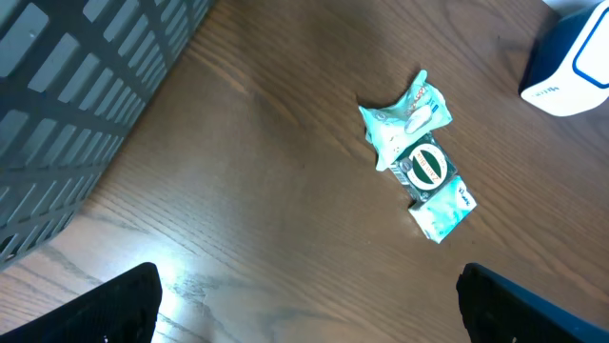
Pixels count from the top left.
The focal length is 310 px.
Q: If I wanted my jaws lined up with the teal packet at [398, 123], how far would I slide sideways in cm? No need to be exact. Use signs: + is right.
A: 10
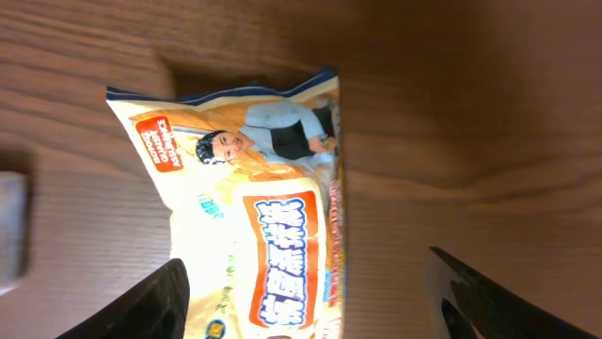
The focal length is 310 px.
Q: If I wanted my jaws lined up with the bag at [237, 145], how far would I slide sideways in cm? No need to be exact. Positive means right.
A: -3
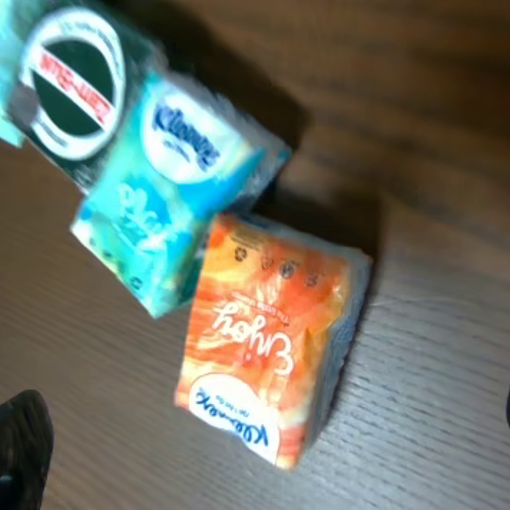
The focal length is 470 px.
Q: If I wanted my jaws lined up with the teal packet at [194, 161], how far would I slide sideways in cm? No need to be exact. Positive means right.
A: -2
